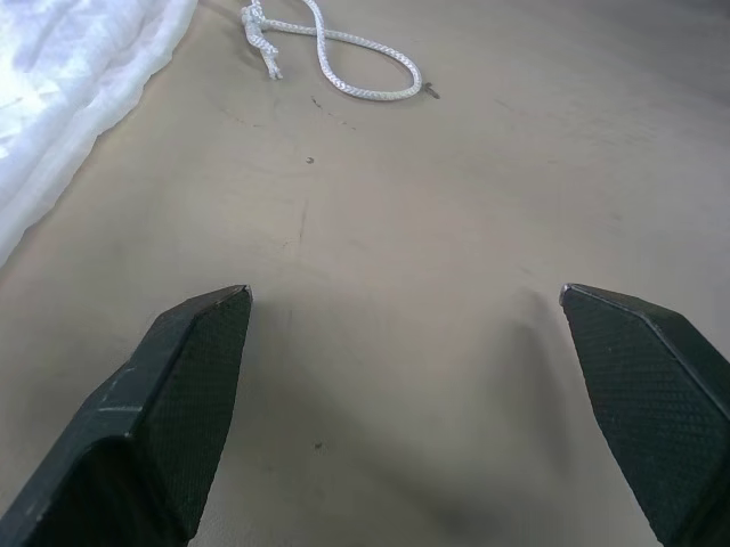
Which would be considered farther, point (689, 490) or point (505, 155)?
point (505, 155)

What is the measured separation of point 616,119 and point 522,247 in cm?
7.9

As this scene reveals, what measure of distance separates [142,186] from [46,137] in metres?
0.023

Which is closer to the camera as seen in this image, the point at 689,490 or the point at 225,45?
the point at 689,490

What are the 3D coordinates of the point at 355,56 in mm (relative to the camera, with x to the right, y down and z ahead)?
(-4, -77, 156)

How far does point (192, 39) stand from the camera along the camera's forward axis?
14.7 centimetres

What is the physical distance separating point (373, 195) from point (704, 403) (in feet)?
0.300

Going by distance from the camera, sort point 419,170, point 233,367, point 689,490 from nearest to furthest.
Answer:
point 689,490 < point 233,367 < point 419,170

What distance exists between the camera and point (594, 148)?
0.155m

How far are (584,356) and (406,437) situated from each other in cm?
4.1

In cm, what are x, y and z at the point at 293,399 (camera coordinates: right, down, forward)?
(-1.6, 2.7, 9.8)

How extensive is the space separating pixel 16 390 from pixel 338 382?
0.064 metres

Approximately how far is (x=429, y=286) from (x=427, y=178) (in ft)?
0.125

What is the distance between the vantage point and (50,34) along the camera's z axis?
0.116 metres

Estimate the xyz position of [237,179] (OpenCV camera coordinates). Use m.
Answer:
(-0.036, -0.027, 0.124)

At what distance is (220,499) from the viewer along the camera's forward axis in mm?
85

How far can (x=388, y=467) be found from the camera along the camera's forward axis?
0.304 ft

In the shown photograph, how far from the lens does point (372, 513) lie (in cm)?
8.8

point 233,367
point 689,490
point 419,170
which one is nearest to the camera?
point 689,490

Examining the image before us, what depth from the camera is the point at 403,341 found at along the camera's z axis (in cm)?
10.7

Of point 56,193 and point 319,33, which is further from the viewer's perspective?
point 319,33

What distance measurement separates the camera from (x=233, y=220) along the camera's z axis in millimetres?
118

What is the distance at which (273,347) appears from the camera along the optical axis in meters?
0.103
